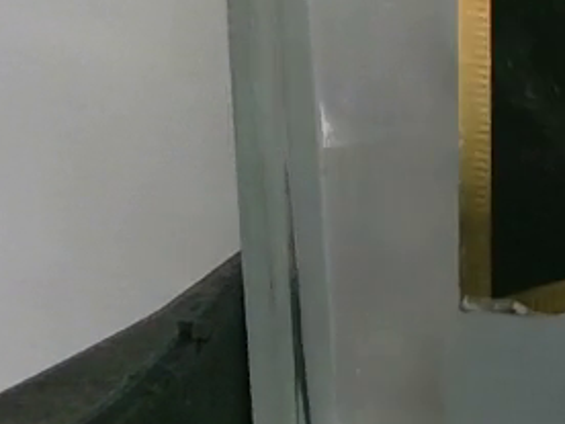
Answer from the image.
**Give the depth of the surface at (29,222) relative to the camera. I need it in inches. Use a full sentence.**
The camera is separated from the surface at (29,222) by 8.9 in.

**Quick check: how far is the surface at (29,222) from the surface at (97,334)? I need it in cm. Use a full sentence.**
Between the surface at (29,222) and the surface at (97,334), the distance is 3.1 cm.

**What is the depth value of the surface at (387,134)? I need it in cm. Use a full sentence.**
The surface at (387,134) has a depth from the camera of 10.5 cm.

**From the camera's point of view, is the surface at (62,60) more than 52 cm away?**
No

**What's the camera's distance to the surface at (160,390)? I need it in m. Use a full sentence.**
The distance between the lens and the surface at (160,390) is 0.093 m.

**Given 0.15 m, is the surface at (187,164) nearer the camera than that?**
No

